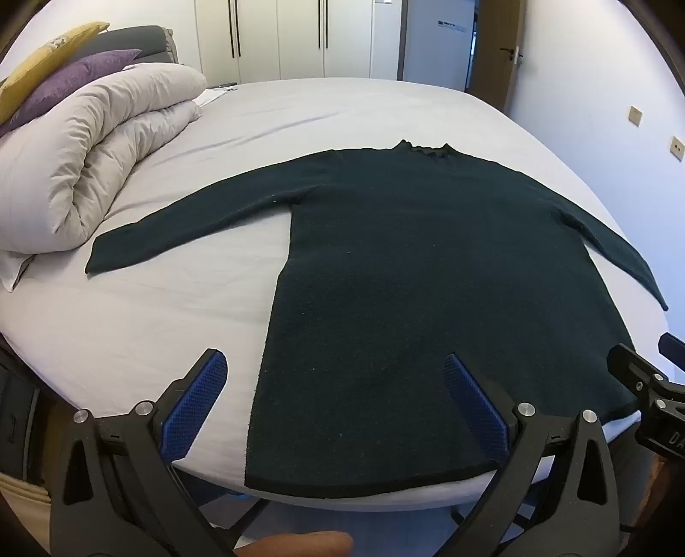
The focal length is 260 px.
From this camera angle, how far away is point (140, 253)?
333 mm

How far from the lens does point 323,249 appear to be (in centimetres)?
32.8

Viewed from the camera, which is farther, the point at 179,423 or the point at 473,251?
the point at 473,251

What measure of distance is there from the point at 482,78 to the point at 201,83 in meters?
2.637

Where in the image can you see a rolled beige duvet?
[99, 145]

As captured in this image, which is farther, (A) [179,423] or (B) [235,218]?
(B) [235,218]

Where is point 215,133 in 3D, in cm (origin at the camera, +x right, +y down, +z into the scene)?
(-36.2, -43.7, 65.2)

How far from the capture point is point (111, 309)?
265 millimetres

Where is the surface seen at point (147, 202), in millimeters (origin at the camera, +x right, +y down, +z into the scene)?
(-396, -160, 435)

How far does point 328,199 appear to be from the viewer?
0.397 m

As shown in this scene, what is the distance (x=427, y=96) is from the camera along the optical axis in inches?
39.84

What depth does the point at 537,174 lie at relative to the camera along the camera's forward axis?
1.758 feet

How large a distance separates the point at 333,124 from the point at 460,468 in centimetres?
76.7

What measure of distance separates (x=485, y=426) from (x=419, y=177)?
46.1cm

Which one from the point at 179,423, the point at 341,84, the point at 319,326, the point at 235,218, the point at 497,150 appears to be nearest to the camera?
the point at 179,423

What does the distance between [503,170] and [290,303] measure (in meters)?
0.555

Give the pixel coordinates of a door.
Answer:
(501, 46)

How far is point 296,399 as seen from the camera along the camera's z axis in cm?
21.2

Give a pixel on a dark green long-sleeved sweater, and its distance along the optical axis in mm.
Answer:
(406, 265), 313 mm

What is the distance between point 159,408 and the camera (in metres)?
0.064
